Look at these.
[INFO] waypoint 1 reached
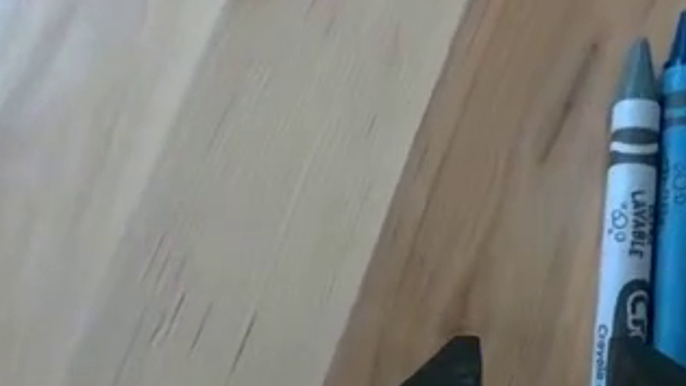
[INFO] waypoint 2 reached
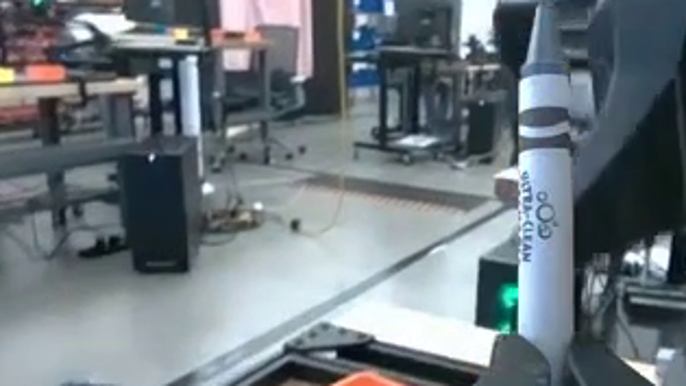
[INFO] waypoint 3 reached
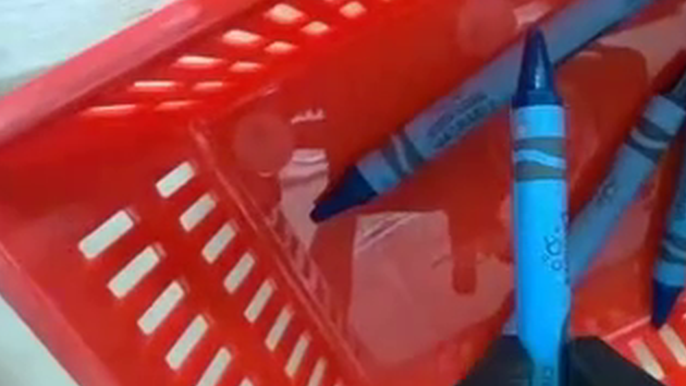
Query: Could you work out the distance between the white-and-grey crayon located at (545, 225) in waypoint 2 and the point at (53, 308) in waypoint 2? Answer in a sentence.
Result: It comes to 338.5 centimeters.
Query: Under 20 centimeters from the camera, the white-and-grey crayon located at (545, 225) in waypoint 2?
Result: yep
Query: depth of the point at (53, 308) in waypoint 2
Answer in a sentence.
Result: It's about 322.3 centimeters away.
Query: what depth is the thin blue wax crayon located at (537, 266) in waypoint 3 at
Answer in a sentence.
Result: It's roughly 9.9 centimeters from the lens.
